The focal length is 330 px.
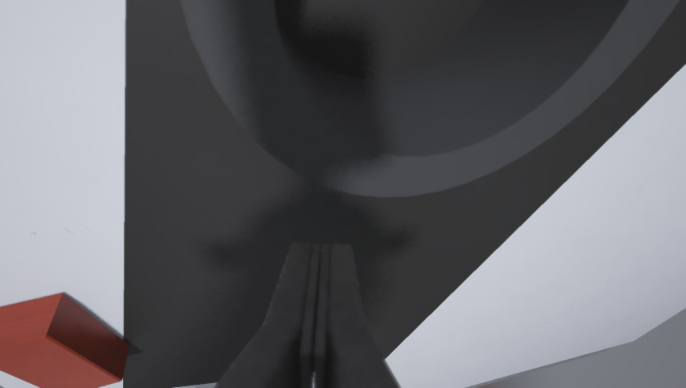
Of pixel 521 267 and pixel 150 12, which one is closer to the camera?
pixel 150 12

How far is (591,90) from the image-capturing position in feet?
0.29

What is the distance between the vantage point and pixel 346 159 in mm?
83

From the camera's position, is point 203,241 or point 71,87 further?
point 203,241

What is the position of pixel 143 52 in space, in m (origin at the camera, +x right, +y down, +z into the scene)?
(-0.059, -0.042, 0.098)

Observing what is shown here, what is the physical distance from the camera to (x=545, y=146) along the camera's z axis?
0.567ft

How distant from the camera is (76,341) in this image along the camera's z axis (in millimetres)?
159

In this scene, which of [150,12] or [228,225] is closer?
[150,12]

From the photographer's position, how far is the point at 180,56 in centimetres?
10.1

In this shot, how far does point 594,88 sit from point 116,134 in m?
0.15

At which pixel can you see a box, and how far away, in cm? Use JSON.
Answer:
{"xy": [59, 345], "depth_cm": 15.0}

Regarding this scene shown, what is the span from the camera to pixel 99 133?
0.367 ft

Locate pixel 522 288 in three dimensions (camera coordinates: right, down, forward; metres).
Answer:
(0.162, 0.085, 0.299)

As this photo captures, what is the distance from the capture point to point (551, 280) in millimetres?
303

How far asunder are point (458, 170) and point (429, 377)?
41.7 cm

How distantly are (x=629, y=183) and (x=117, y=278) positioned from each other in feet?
1.01

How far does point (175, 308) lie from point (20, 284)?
0.223 ft

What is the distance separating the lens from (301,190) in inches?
5.96
